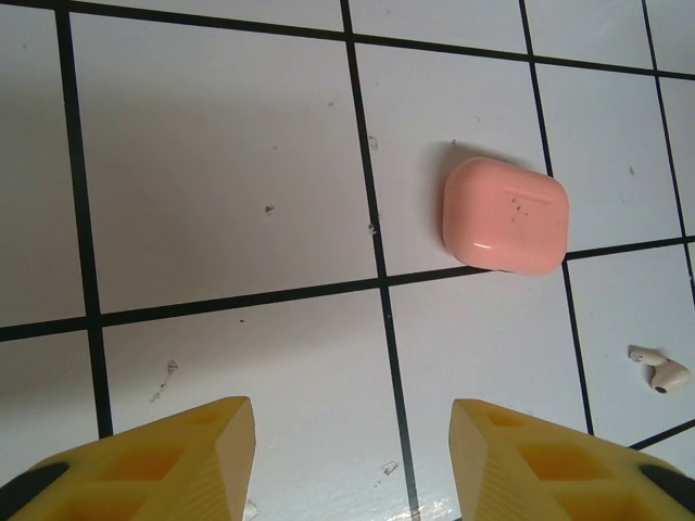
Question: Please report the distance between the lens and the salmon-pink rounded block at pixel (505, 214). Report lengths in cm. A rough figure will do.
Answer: It's 17 centimetres away.

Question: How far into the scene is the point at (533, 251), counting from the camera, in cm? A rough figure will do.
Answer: 17 centimetres.

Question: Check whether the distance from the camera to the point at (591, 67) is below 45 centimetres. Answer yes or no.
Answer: yes

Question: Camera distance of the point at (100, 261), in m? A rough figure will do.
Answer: 0.13 metres or so.

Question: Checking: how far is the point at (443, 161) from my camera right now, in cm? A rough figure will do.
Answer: I'd say 19 centimetres.

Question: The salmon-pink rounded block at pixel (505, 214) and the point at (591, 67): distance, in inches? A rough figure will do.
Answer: Roughly 5 inches.

